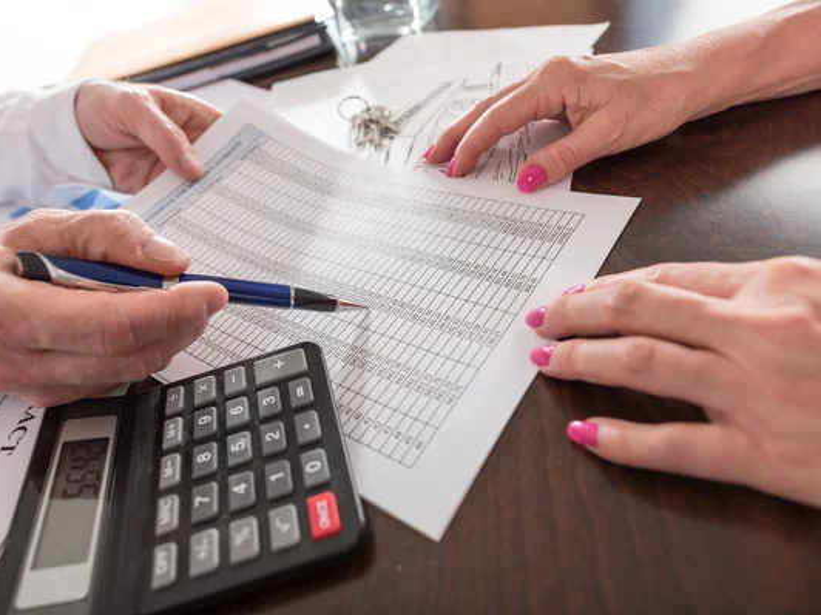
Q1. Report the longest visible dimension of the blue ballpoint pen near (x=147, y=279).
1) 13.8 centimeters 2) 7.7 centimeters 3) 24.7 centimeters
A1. 1

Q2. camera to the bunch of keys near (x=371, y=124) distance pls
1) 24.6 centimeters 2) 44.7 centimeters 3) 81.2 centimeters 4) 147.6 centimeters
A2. 2

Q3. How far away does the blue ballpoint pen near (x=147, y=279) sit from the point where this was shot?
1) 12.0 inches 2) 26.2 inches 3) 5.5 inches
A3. 1

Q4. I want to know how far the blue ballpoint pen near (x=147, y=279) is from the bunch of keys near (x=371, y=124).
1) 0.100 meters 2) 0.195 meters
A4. 2

